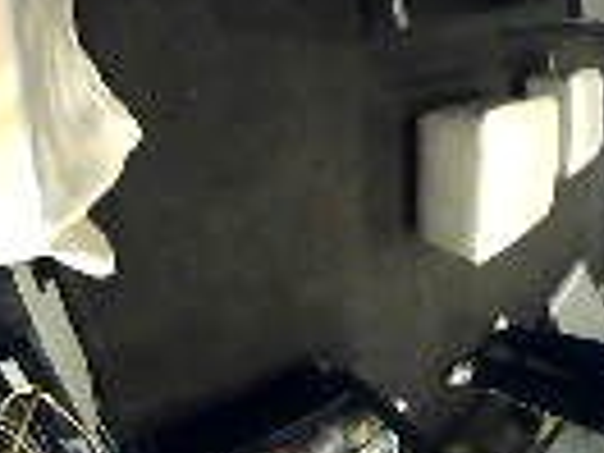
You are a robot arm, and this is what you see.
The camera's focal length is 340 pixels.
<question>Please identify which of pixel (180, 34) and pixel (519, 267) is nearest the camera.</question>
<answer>Pixel (180, 34).</answer>
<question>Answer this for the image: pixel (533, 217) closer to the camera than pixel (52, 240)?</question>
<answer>No.</answer>
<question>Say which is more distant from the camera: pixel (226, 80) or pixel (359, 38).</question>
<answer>Pixel (359, 38).</answer>
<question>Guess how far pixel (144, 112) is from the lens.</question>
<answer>701 millimeters.</answer>
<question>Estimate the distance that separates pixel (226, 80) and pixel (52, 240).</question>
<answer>719 millimeters.</answer>
